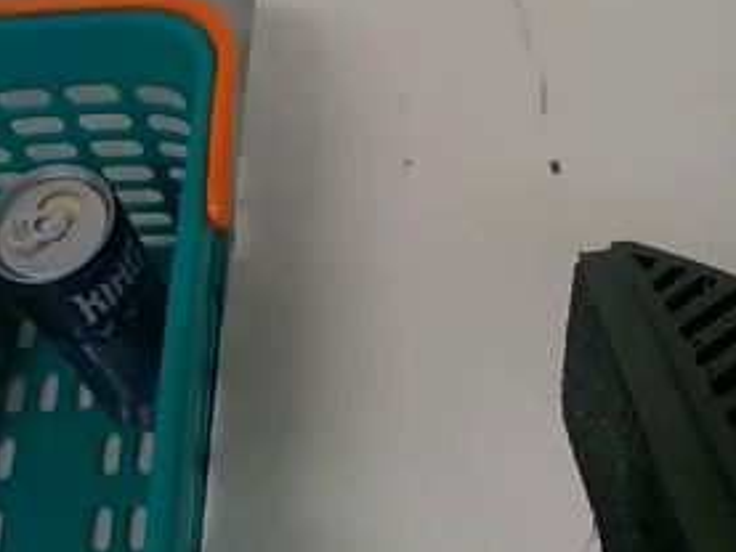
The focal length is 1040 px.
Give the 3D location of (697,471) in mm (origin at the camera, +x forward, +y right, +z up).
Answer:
(88, 27, -16)

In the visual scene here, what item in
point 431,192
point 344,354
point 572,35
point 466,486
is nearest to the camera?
point 466,486

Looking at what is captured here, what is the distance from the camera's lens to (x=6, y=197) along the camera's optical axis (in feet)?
1.365

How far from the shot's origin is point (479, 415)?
0.366 m

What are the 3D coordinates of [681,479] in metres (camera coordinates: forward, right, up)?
(0.087, 0.026, -0.016)

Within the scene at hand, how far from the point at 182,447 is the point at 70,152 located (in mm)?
229

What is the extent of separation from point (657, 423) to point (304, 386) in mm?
290

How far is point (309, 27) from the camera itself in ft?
1.502

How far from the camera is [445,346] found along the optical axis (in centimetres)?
37.9

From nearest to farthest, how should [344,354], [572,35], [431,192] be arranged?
[344,354] → [431,192] → [572,35]

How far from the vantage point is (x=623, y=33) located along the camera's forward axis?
0.437 metres

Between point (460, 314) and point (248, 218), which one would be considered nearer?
point (460, 314)

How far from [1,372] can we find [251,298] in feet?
0.721

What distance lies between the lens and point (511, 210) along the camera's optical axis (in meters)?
0.402

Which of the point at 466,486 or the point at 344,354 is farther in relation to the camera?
the point at 344,354

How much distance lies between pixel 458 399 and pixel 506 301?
0.137 feet

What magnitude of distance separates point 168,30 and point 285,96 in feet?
0.197

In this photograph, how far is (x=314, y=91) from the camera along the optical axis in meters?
0.440

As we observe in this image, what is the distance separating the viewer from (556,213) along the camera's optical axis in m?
0.400

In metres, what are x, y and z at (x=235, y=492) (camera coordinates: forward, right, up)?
(0.362, -0.046, -0.074)

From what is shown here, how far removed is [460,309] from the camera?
1.263 ft

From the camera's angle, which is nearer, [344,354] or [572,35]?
[344,354]

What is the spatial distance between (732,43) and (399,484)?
0.228 metres
